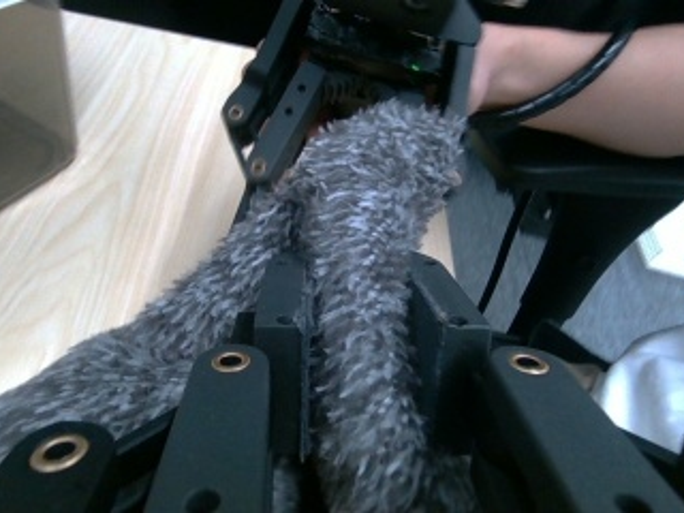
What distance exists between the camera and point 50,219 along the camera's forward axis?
0.900 ft

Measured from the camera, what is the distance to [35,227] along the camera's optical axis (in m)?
0.268

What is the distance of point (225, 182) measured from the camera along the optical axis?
1.073ft

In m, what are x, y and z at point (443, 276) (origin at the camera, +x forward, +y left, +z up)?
(0.095, -0.020, -0.004)

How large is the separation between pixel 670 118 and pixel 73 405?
0.385 metres

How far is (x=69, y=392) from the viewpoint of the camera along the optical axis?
0.272 ft

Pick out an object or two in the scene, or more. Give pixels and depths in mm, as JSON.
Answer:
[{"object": "cloth", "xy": [370, 214], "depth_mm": 101}]

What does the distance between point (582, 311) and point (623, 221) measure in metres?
0.893

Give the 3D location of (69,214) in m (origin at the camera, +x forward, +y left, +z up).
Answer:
(0.280, 0.172, 0.026)

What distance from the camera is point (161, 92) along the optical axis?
37.5cm

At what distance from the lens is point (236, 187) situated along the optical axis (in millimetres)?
326

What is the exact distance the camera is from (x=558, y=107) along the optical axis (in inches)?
12.32

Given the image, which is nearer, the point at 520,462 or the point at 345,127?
the point at 520,462

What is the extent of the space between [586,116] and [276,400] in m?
0.324

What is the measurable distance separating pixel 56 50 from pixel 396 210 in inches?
9.82

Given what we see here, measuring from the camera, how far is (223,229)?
0.300 metres

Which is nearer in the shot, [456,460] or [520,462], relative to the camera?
[520,462]

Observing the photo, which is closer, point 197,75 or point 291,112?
point 291,112
